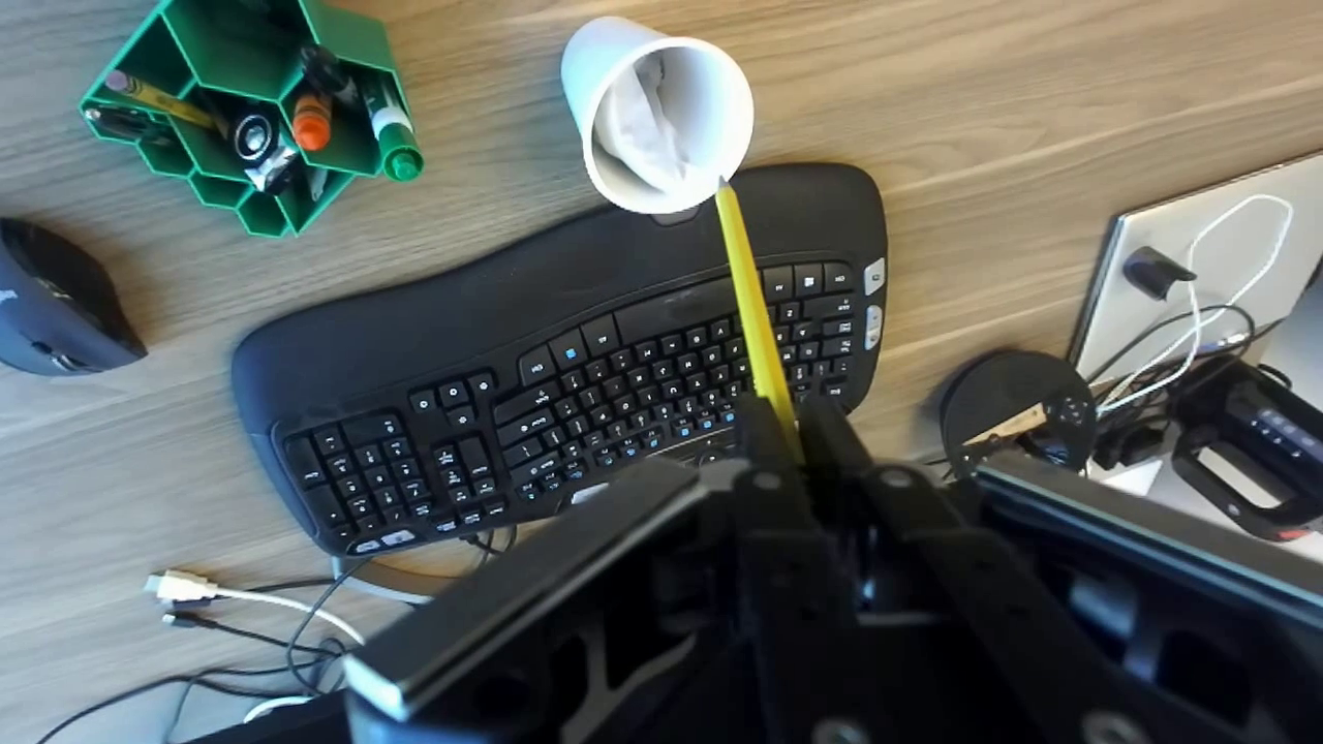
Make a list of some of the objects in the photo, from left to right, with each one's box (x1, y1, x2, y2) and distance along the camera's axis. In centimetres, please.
1. black computer mouse: [0, 219, 147, 376]; 40.3 cm
2. green hexagonal pen holder: [80, 0, 409, 238]; 33.9 cm
3. black keyboard: [233, 164, 887, 556]; 52.0 cm
4. orange marker: [293, 92, 332, 152]; 31.6 cm
5. green marker: [359, 73, 424, 182]; 33.9 cm
6. white cup: [561, 17, 753, 214]; 39.6 cm
7. white tissue: [593, 54, 711, 194]; 37.6 cm
8. black round plastic object: [940, 350, 1097, 477]; 71.4 cm

